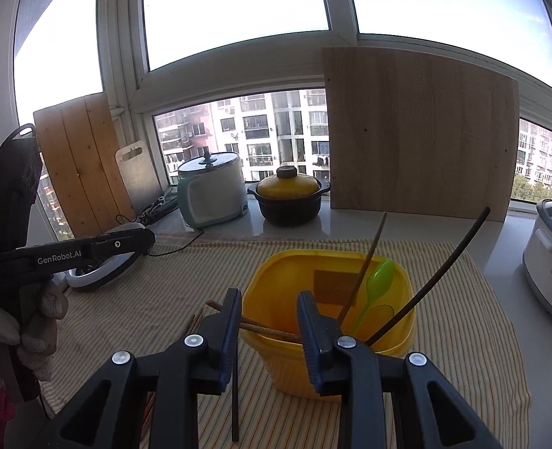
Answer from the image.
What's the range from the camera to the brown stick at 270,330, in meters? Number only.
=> 0.169
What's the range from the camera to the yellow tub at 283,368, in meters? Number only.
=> 0.182
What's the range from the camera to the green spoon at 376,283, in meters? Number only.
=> 0.213
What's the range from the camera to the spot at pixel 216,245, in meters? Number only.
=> 0.523
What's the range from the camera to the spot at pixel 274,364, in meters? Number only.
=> 0.187
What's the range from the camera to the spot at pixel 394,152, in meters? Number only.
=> 0.519
